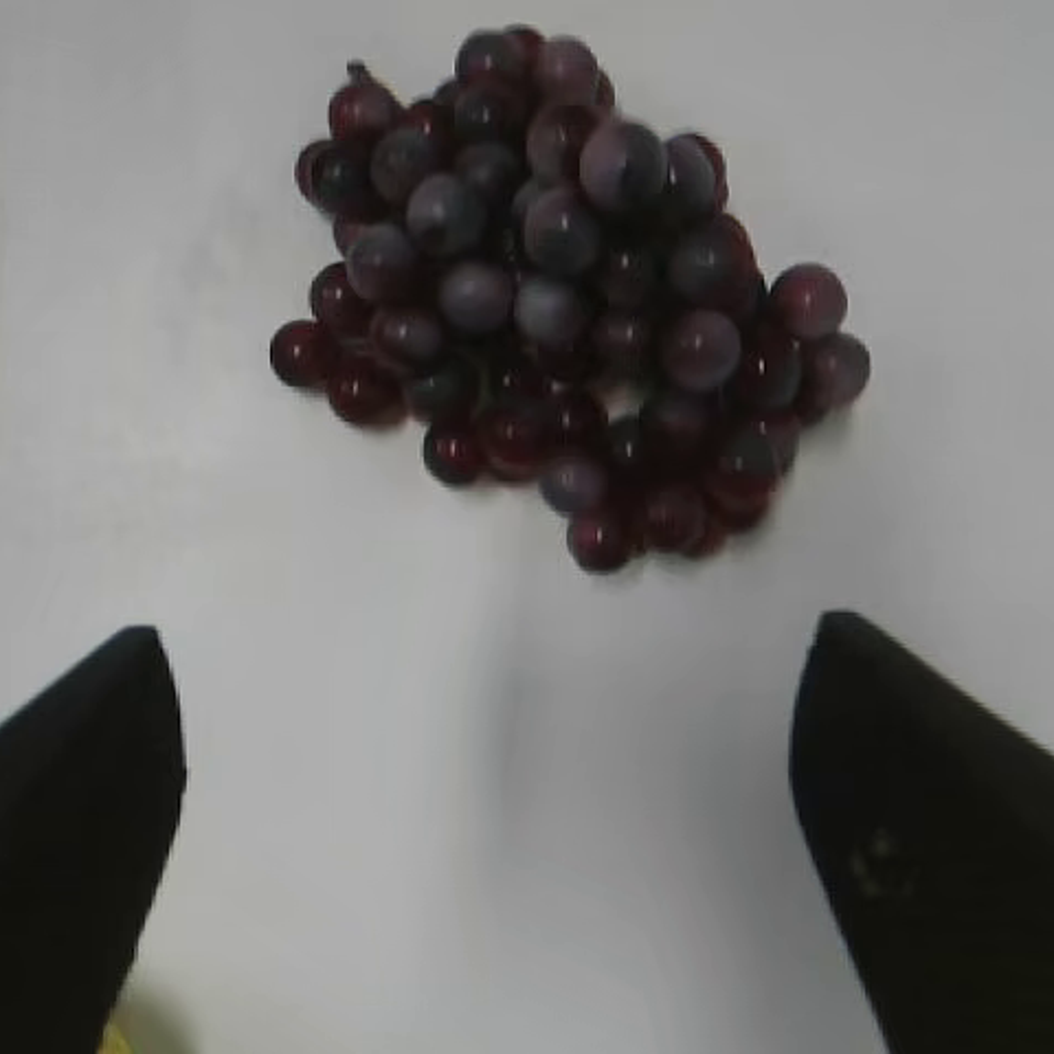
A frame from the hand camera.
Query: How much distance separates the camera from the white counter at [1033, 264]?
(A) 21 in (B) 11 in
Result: (B)
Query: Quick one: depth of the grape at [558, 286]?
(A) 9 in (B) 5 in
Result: (A)
